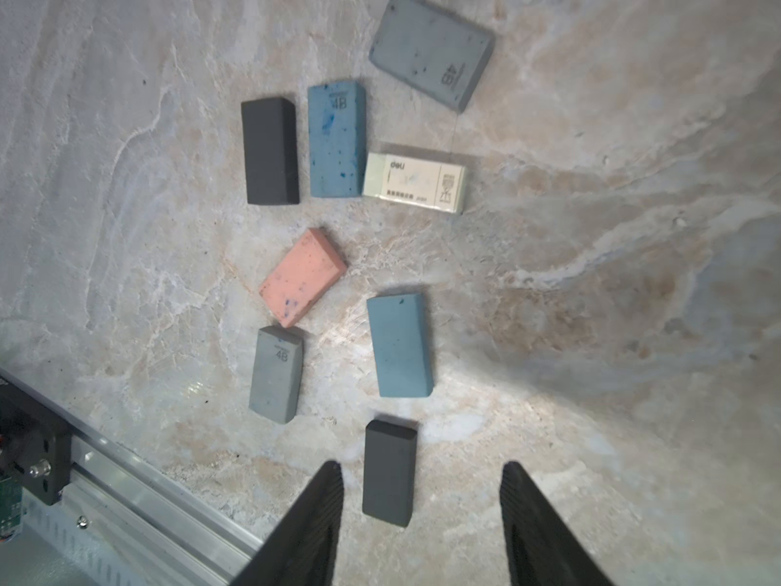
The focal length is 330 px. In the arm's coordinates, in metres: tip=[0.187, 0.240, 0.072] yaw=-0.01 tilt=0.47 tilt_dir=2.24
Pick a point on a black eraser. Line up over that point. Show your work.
Black eraser: pixel (389, 471)
Going straight down, the gripper lands at: (466, 395)
Gap right in the picture ≈ -0.036 m
Gap up in the picture ≈ -0.037 m
Picture right, in the arm's axes = (cos(yaw), sin(yaw)) = (cos(-0.01), sin(-0.01)) = (1.000, -0.010)
Picture up, in the arm's axes = (-sin(yaw), cos(yaw)) = (0.010, 1.000)
Move = gap right × picture right + gap up × picture up = -0.036 × (1.000, -0.010) + (-0.037) × (0.010, 1.000) = (-0.036, -0.037) m
Goal = tip + move = (0.187, 0.240) + (-0.036, -0.037) = (0.151, 0.203) m
Length of the move = √((-0.036)² + (-0.037)²) = 0.052 m
Already lined up (within 0.02 m)? 0.052 ≥ 0.02, so no
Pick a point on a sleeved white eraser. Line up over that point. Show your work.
Sleeved white eraser: pixel (415, 182)
Going straight down, the gripper lands at: (466, 395)
Gap right in the picture ≈ -0.021 m
Gap up in the picture ≈ 0.089 m
Picture right, in the arm's axes = (cos(yaw), sin(yaw)) = (cos(-0.01), sin(-0.01)) = (1.000, -0.010)
Picture up, in the arm's axes = (-sin(yaw), cos(yaw)) = (0.010, 1.000)
Move = gap right × picture right + gap up × picture up = -0.021 × (1.000, -0.010) + 0.089 × (0.010, 1.000) = (-0.020, 0.089) m
Goal = tip + move = (0.187, 0.240) + (-0.020, 0.089) = (0.167, 0.329) m
Length of the move = √((-0.020)² + 0.089²) = 0.091 m
Already lined up (within 0.02 m)? 0.091 ≥ 0.02, so no
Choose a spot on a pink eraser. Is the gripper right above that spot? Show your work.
Pink eraser: pixel (304, 276)
Going straight down, the gripper lands at: (466, 395)
Gap right in the picture ≈ -0.079 m
Gap up in the picture ≈ 0.050 m
Picture right, in the arm's axes = (cos(yaw), sin(yaw)) = (cos(-0.01), sin(-0.01)) = (1.000, -0.010)
Picture up, in the arm's axes = (-sin(yaw), cos(yaw)) = (0.010, 1.000)
Move = gap right × picture right + gap up × picture up = -0.079 × (1.000, -0.010) + 0.050 × (0.010, 1.000) = (-0.079, 0.051) m
Goal = tip + move = (0.187, 0.240) + (-0.079, 0.051) = (0.108, 0.291) m
Length of the move = √((-0.079)² + 0.051²) = 0.094 m
Lined up (within 0.02 m)? 0.094 ≥ 0.02, so no
